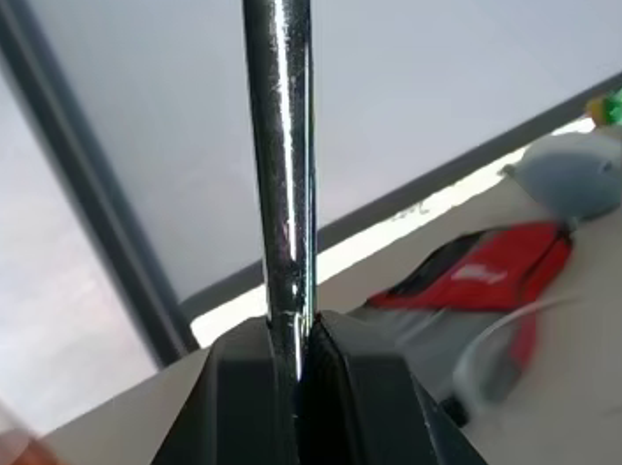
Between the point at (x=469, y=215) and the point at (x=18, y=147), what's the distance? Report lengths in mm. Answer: 489 millimetres.
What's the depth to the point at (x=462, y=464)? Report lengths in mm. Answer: 68 millimetres.
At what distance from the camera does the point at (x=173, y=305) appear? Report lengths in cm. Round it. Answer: 79 centimetres.
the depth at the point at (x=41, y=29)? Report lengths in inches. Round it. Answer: 29 inches.
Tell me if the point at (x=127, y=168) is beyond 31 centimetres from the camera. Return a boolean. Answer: True
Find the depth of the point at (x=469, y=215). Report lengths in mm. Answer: 671 millimetres.
